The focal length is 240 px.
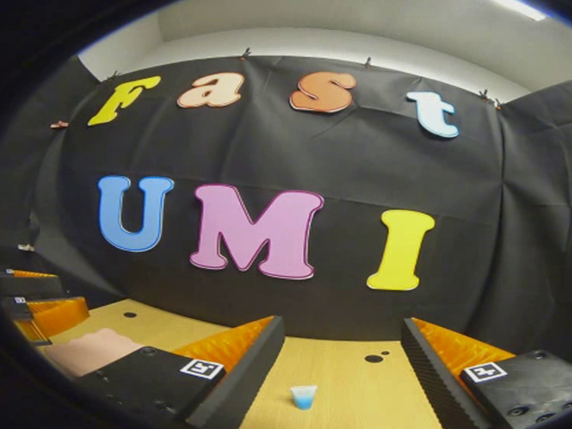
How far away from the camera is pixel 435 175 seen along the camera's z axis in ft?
1.97

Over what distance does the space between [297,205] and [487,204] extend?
639mm

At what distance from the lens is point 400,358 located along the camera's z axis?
1.769 feet

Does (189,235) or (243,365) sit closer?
(243,365)

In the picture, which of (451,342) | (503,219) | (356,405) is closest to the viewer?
(451,342)

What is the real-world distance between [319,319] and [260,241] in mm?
324

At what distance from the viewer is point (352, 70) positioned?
64.9 cm

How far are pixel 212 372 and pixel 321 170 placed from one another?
2.038ft

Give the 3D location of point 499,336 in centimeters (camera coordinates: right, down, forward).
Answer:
(74.3, 49.3, 44.1)

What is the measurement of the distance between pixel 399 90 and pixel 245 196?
2.133 ft

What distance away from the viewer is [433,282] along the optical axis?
0.59 m

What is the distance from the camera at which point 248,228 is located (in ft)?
2.14

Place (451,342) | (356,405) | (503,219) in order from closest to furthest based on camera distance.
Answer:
(451,342) < (356,405) < (503,219)

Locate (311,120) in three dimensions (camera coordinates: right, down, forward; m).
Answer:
(0.058, -0.325, 0.650)

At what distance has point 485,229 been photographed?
571mm

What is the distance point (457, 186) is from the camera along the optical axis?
0.59 metres

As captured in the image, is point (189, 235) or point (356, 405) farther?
point (189, 235)

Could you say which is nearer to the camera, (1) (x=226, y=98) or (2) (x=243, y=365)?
(2) (x=243, y=365)

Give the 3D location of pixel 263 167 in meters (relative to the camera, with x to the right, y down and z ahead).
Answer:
(-0.068, -0.152, 0.654)

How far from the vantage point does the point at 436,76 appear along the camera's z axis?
62.8cm

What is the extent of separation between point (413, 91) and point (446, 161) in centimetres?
32.1

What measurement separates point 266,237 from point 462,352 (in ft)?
1.96

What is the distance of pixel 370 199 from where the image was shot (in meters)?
0.62
